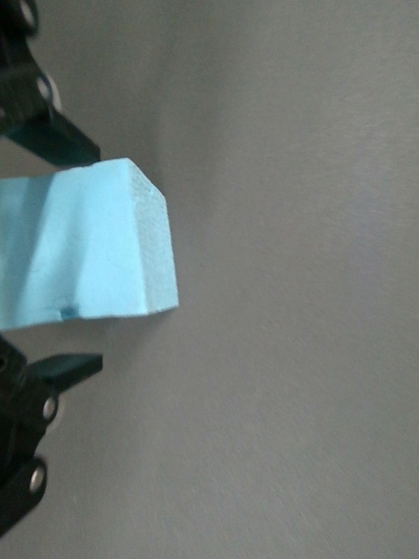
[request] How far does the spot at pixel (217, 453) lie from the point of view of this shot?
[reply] 17.7 centimeters
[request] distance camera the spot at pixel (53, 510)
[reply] 18.4 centimeters
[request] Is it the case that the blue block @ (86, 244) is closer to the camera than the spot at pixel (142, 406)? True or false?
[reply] True
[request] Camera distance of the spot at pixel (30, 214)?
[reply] 13.2 centimeters
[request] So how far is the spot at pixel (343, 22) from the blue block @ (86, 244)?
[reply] 17.8 centimeters
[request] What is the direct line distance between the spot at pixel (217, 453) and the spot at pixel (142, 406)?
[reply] 4.7 centimeters
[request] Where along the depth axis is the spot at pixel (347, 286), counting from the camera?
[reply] 17.4 centimeters
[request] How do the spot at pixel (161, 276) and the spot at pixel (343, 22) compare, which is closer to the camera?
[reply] The spot at pixel (161, 276)
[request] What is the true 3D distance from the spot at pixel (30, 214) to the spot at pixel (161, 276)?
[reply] 5.8 centimeters
